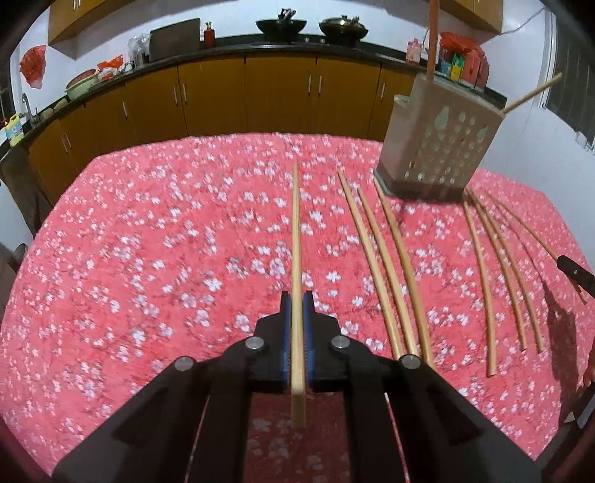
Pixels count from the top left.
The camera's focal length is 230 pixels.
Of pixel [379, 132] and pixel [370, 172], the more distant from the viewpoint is pixel [379, 132].
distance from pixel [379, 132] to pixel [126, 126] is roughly 163.9 cm
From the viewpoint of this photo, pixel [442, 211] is 23.6 cm away.
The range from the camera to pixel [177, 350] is 12.5 cm.
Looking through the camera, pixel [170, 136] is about 115.1 cm away.
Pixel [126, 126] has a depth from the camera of 100.8 cm.
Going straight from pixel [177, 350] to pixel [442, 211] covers 30.0 cm.
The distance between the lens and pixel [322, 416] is 10.6 cm.
